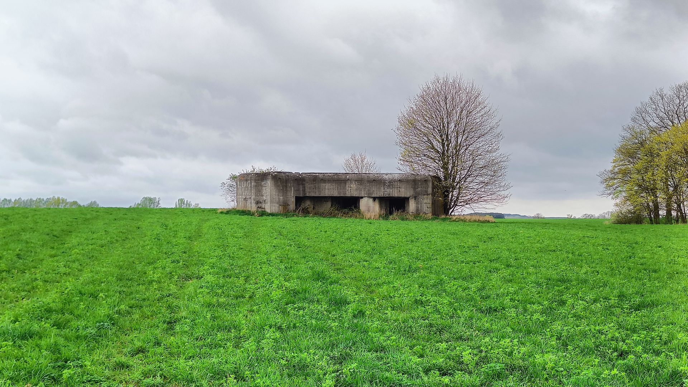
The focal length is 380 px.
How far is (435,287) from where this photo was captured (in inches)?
371

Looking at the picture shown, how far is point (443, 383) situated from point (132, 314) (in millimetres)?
6633

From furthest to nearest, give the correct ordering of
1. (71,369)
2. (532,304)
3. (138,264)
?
(138,264)
(532,304)
(71,369)

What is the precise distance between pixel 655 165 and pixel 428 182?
67.9 feet

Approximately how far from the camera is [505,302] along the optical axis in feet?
27.1

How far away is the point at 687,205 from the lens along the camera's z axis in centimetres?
3281

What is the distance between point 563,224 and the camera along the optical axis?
31188 mm

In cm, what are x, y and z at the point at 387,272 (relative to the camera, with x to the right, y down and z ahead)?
(127, 227, 1096)

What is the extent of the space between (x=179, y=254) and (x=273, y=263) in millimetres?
4160

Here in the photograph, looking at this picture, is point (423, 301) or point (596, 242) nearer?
point (423, 301)

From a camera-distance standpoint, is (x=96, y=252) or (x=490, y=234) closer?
(x=96, y=252)

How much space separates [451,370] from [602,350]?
2766mm

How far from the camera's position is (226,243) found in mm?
15266

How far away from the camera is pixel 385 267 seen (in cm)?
1151

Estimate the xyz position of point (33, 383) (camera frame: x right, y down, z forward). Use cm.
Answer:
(-443, 272, 541)

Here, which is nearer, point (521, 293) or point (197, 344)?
point (197, 344)

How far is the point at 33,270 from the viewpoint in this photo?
11883 mm

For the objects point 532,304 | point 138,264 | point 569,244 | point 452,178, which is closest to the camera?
point 532,304

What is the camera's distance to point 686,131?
103ft

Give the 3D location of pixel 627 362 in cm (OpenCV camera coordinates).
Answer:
(428, 255, 573)

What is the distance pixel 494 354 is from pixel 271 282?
226 inches

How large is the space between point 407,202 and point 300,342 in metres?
25.6

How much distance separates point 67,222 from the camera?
20766mm
